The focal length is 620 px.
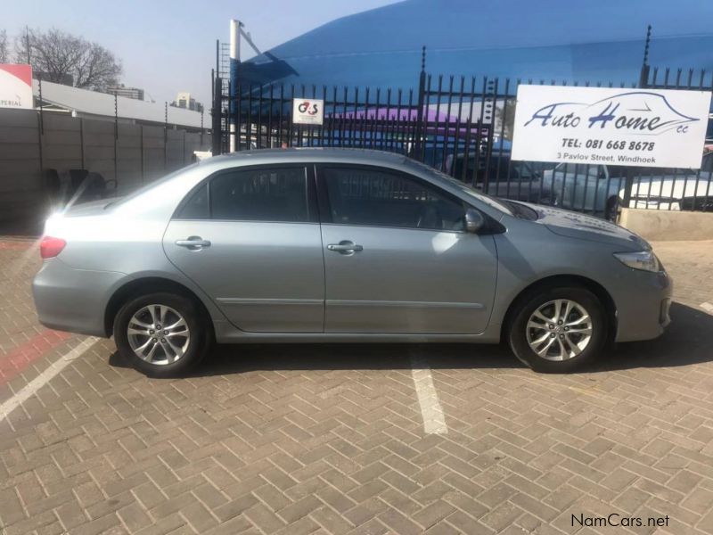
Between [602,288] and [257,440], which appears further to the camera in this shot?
[602,288]

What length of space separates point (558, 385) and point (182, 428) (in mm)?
2550

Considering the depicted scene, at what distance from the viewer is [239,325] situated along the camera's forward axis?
443cm

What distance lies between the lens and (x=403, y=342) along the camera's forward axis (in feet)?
15.2

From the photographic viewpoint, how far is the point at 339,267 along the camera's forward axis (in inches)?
169

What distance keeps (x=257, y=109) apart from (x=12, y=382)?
642cm

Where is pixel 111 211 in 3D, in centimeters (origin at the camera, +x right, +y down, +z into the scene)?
(-177, -40, 446)

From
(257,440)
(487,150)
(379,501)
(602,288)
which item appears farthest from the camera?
(487,150)

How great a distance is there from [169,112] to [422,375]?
5068cm

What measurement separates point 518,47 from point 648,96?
16.5ft

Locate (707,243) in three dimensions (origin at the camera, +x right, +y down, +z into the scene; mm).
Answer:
(5285, -356, 9305)

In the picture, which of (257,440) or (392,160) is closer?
(257,440)

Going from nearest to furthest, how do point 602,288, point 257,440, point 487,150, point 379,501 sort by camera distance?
point 379,501 → point 257,440 → point 602,288 → point 487,150

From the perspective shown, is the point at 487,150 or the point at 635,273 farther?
the point at 487,150

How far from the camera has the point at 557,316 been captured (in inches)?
174

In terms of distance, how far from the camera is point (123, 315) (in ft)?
14.3

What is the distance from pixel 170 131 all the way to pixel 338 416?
20.0m

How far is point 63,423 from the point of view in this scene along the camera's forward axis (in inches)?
149

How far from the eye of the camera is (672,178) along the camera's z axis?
33.8ft

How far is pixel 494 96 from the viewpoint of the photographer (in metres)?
9.26

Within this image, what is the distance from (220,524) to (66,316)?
2283mm

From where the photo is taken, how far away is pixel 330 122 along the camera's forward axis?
9734 millimetres

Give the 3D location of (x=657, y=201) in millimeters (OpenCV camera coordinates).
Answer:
(4784, -1056, 9820)
